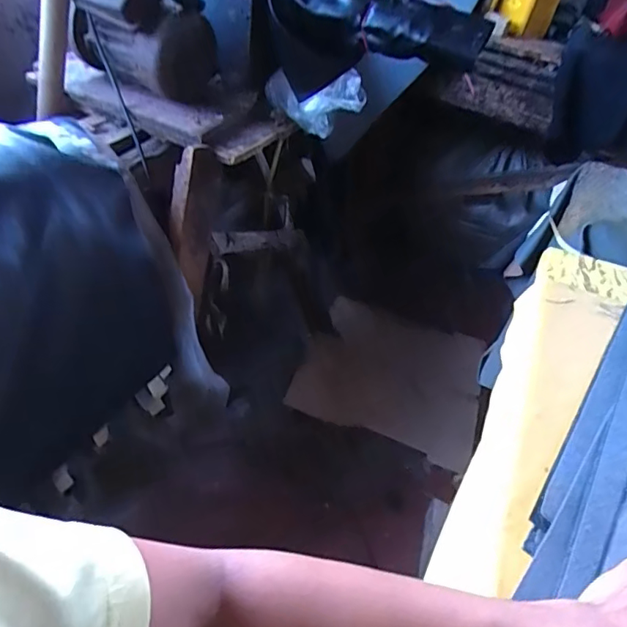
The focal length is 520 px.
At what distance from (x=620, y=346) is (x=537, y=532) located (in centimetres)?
25.3

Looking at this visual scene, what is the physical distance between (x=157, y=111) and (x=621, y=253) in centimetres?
77.4

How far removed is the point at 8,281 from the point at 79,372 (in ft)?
0.58

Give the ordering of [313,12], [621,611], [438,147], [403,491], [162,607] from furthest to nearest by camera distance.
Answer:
[438,147] → [403,491] → [313,12] → [621,611] → [162,607]

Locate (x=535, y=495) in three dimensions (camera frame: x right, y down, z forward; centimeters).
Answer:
(18.1, 14.8, 42.6)

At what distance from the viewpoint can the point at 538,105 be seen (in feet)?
4.62

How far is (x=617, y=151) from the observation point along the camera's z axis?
130.6 centimetres

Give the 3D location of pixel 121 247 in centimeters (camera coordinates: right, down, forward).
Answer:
(-31.5, -10.8, 85.7)

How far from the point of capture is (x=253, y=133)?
0.95 metres

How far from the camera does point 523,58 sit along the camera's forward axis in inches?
52.40

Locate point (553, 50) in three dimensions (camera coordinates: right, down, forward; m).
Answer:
(0.614, -0.674, 1.341)

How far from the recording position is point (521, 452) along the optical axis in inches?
18.30

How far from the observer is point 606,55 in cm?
126.5

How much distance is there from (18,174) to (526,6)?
130.9 centimetres

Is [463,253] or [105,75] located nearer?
[105,75]

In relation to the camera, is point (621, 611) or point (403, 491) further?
point (403, 491)

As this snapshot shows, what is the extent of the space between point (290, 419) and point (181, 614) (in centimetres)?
110.3

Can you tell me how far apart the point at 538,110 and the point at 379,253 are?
0.64 metres

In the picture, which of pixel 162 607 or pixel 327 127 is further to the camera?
pixel 327 127

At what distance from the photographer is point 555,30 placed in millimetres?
1415

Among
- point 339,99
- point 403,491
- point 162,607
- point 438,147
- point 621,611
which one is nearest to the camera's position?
point 162,607

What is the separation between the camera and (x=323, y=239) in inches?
70.10

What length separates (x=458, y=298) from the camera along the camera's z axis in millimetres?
1738
